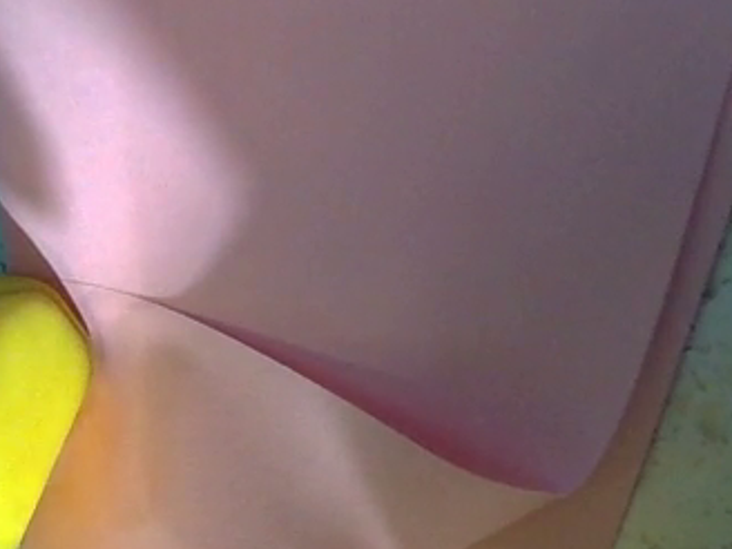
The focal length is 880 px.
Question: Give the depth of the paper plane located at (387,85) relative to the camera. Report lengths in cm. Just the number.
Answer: 9.0

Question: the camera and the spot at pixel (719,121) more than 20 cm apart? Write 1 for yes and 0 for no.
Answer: 0

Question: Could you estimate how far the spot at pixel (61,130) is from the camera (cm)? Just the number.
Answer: 11.9

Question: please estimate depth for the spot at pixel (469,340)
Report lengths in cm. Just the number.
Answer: 8.8

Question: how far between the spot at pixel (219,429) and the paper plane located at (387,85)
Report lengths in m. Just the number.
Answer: 0.048

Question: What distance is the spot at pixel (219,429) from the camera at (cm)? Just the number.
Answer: 11.0

